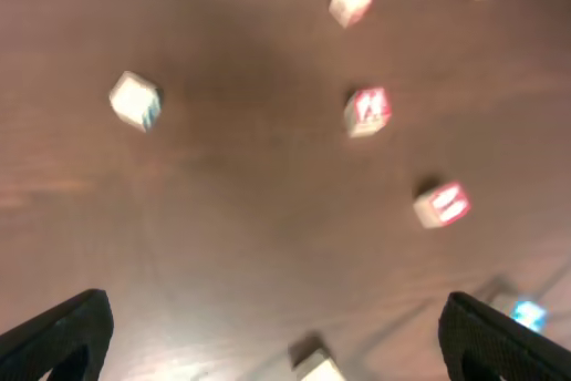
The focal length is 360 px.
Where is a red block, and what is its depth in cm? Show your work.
Pixel: (442, 204)
Edge pixels: (419, 217), (466, 194)
Apparent span = sqrt((466 - 419)^2 + (217 - 194)^2) = 52 px
Actual span ≈ 4.9 cm
Depth = focal length * actual span / apparent span = 360 * 4.9 / 52 = 33.9 cm
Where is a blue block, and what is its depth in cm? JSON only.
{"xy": [527, 312], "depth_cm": 33.0}
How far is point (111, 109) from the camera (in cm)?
33.4
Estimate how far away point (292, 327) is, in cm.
32.6
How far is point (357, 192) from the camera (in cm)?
35.5
